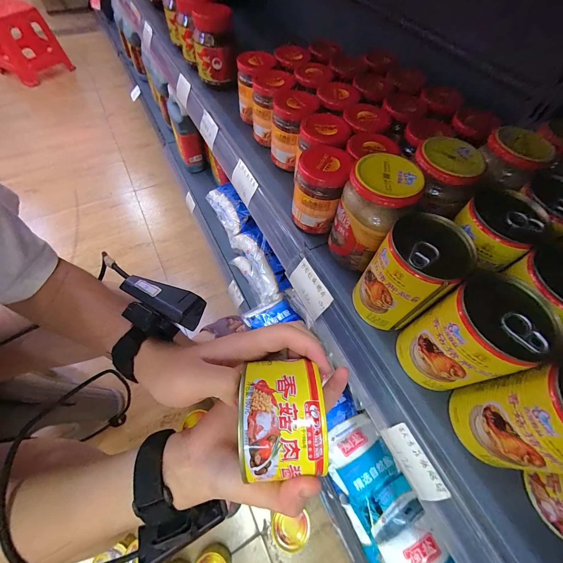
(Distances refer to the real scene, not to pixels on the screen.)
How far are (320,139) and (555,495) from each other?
0.401 meters

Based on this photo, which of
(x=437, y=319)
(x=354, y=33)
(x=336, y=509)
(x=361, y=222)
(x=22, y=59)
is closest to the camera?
(x=437, y=319)

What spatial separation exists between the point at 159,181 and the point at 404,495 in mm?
1285

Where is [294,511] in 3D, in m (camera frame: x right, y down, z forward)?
(0.008, 0.135, 0.156)

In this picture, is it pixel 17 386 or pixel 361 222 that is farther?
pixel 17 386

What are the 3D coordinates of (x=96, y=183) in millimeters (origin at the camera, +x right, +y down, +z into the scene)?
(-808, -430, 1156)

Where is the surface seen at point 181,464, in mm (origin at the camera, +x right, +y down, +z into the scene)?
(-77, 141, 204)

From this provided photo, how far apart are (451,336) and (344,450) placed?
0.375 m

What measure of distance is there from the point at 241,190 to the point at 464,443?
0.431 m

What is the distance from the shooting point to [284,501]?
15.4 cm

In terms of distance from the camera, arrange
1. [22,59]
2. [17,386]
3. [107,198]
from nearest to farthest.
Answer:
[17,386] → [107,198] → [22,59]

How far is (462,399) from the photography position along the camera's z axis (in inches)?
9.79

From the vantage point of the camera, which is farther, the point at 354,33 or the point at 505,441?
the point at 354,33

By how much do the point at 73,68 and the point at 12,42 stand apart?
0.280m

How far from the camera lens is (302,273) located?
35.2cm

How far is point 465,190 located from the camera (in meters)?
0.278

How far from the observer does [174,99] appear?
2.623ft

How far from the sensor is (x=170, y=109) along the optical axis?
839 mm

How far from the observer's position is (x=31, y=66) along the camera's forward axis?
1504 mm

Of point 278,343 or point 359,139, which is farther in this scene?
point 359,139

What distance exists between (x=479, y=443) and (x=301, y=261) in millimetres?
254

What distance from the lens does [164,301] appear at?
224 mm

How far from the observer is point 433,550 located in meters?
0.392
